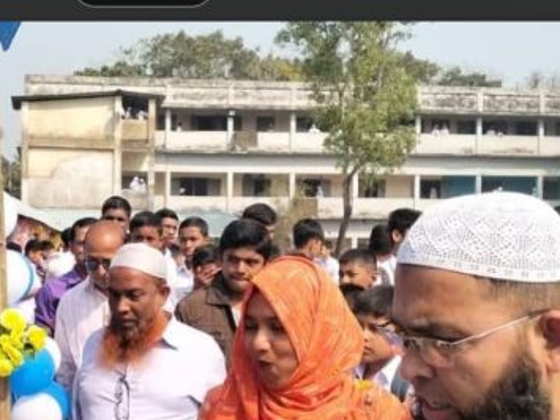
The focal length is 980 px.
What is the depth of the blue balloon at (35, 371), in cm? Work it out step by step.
Endpoints: (9, 386), (55, 365)
Real span ≈ 16.7 cm
Span in the image = √((55 - 9)² + (386 - 365)²) = 51 px
Depth = focal length · real span / span in the image = 980 · 16.7 / 51 = 320.9 cm
